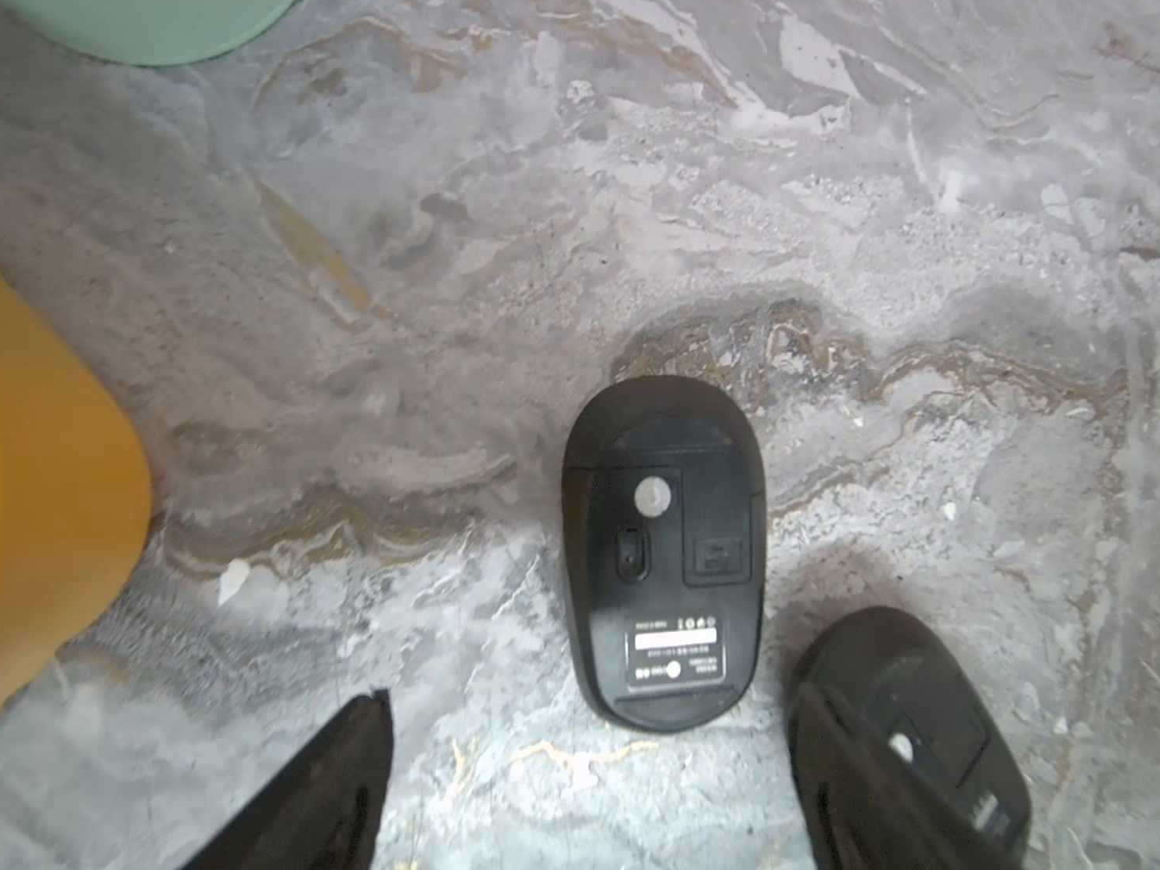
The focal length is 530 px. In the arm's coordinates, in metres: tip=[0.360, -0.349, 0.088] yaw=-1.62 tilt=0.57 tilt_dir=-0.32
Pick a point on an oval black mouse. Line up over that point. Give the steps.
Oval black mouse: pixel (664, 489)
Where the gripper would land: (559, 615)
Gap right in the image: about 0.026 m
Gap up in the image: about 0.033 m
Image right, in the arm's axes = (cos(yaw), sin(yaw)) = (cos(-1.62), sin(-1.62)) = (-0.049, -0.999)
Image up, in the arm's axes = (-sin(yaw), cos(yaw)) = (0.999, -0.049)
Move = gap right * image right + gap up * image up = 0.026 * (-0.049, -0.999) + 0.033 * (0.999, -0.049) = (0.032, -0.028) m
Target = tip + move = (0.360, -0.349) + (0.032, -0.028) = (0.392, -0.377) m
Length of the move = sqrt(0.032^2 + (-0.028)^2) = 0.043 m
Lined up before the move (within 0.02 m)? 0.043 >= 0.02, so no
